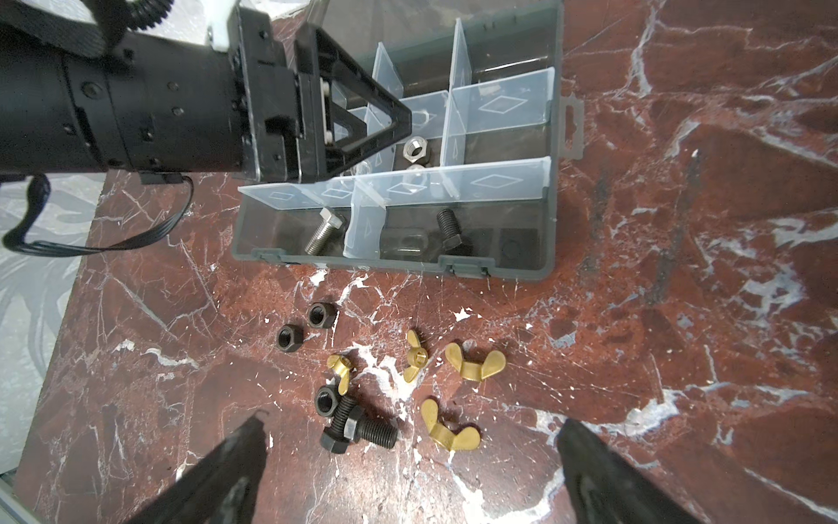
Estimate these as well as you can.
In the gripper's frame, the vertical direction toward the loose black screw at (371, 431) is down.
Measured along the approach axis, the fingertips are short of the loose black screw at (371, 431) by 9.5 centimeters.
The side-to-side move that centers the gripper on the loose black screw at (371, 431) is 2.7 centimeters to the left.
